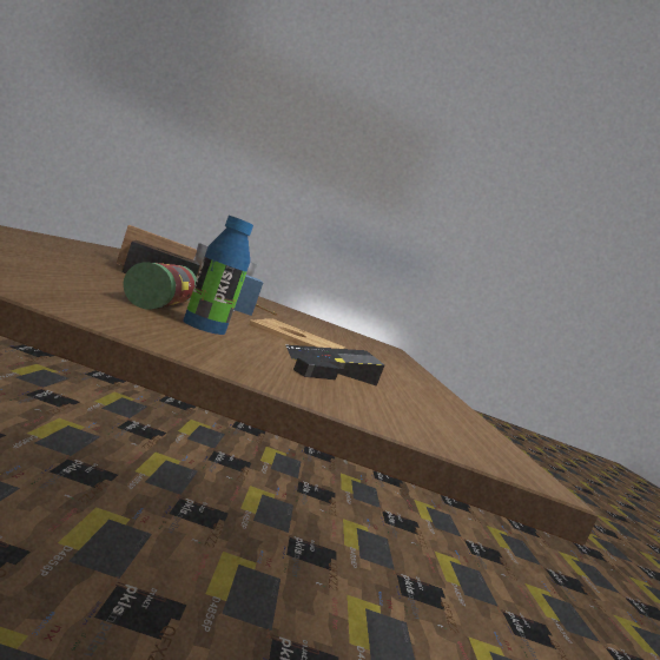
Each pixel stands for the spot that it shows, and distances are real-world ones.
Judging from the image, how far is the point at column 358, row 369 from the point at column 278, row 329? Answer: about 6.7 inches
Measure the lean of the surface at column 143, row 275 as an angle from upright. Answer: about 0 degrees
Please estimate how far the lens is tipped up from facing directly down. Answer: about 84 degrees
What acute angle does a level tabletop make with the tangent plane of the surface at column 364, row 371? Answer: about 90 degrees
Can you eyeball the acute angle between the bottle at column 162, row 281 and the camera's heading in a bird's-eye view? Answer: about 7 degrees
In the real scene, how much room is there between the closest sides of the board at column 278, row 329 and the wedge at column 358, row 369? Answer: about 0.5 inches
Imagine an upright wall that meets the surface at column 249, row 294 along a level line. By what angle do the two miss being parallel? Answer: about 0 degrees
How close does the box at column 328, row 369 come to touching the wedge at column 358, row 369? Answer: about 0.9 inches
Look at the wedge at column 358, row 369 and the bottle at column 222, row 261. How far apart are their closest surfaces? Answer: about 3.2 inches
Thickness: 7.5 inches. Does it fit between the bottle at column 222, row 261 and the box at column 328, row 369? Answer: no
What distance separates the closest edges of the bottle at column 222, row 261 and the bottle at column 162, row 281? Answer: about 0.7 inches
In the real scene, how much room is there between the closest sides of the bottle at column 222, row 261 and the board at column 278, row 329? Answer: about 4.2 inches
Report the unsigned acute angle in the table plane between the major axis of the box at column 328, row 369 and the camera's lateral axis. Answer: about 48 degrees
